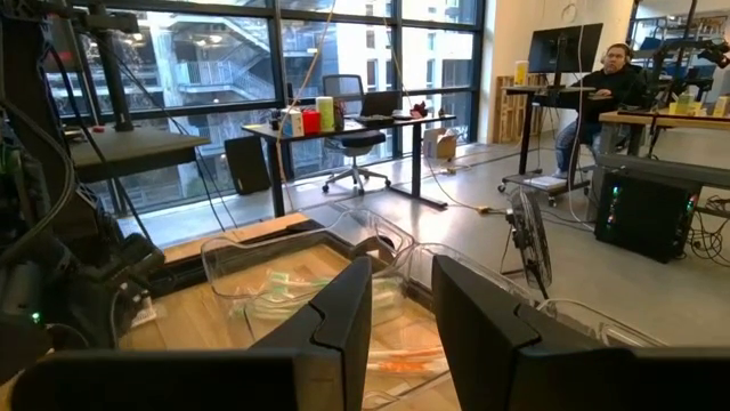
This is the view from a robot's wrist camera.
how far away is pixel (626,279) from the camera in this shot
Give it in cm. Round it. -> Close to 206 centimeters.
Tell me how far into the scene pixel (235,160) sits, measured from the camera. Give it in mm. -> I'd estimate 3401 millimeters.
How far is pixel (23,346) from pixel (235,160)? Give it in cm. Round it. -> approx 334 centimeters
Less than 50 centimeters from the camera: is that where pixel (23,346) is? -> Yep
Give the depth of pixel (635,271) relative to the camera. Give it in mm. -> 2148 millimeters from the camera.
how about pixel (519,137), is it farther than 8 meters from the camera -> Nope
